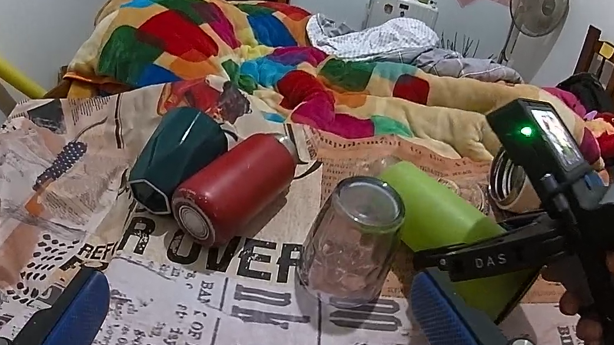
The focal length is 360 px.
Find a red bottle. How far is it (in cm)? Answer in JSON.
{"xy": [247, 178], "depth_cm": 29.4}
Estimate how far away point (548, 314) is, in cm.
24.6
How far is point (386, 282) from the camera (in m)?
0.279
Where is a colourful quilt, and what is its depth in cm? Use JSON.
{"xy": [165, 32], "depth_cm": 69.1}
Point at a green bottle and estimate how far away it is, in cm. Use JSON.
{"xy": [440, 217], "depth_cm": 25.2}
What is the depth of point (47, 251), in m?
0.378
